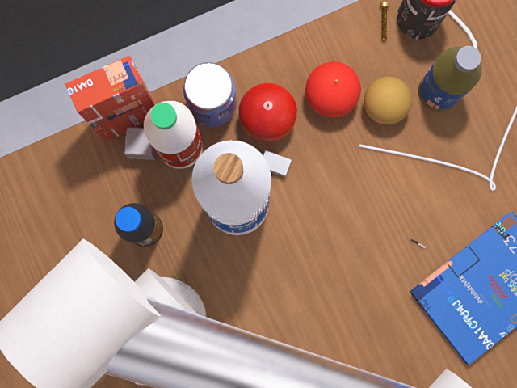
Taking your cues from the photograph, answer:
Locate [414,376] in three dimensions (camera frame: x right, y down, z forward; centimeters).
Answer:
(21.5, 25.1, 103.1)

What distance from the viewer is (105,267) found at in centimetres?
59.0

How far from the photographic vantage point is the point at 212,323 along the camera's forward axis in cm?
65.6

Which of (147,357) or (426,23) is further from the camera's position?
(426,23)

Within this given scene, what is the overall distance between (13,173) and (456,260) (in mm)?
636

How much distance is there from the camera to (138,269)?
1.051 metres

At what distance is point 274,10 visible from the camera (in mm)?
1873

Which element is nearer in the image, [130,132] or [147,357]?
[147,357]

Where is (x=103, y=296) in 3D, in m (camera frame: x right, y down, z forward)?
(-0.119, 0.078, 0.575)

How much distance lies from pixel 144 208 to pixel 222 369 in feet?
1.188

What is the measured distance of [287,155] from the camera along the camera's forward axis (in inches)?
42.20

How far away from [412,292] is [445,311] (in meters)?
0.052

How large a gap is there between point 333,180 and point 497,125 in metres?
0.250

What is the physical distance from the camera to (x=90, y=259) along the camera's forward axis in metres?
0.585

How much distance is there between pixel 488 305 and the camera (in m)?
1.029

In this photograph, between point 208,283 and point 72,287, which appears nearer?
point 72,287

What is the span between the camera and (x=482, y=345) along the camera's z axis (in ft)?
3.352

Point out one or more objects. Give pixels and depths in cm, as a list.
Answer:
- block (138, 145): 103.5 cm
- bolt (384, 20): 108.8 cm
